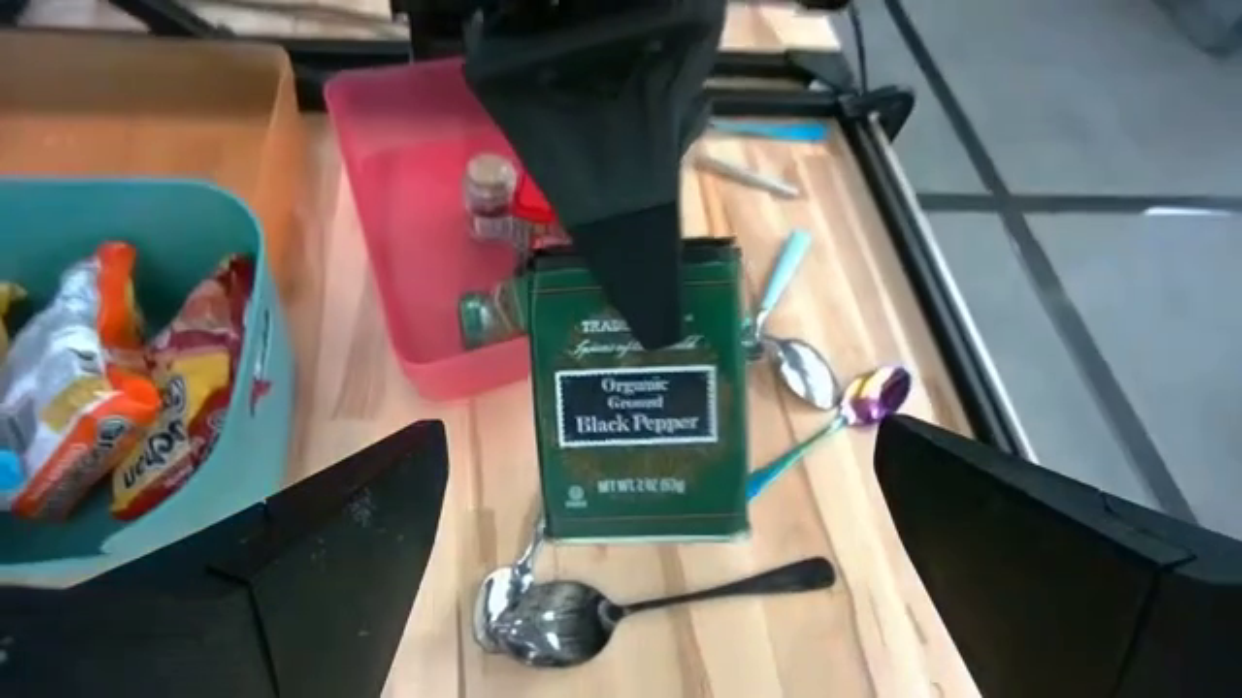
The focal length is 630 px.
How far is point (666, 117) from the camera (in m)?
0.144
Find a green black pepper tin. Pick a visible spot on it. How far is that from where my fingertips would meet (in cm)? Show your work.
Where the fingertips would meet: at (679, 452), depth: about 10.9 cm
Green black pepper tin: at (641, 412), depth: about 16.5 cm
Forward = object depth - fingertip depth = 16.5 - 10.9 = 5.6 cm
Right of the fingertips: about -0.5 cm
Down from the fingertips: about -0.1 cm
Straight-line distance = sqrt(forward^2 + right^2 + down^2) = sqrt(5.6^2 + (-0.5)^2 + (-0.1)^2) = 5.6 cm
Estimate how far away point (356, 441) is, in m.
0.389
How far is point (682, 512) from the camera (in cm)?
17.0
